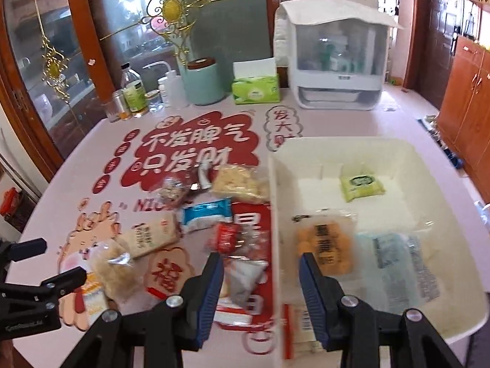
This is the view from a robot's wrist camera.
Of the blue packet near <201, 216> and the green packet near <260, 89>, which object has the smaller physical size? -> The blue packet
To get the blue packet near <201, 216> over to the teal canister, would it have to move closer to the camera or farther from the camera? -> Farther
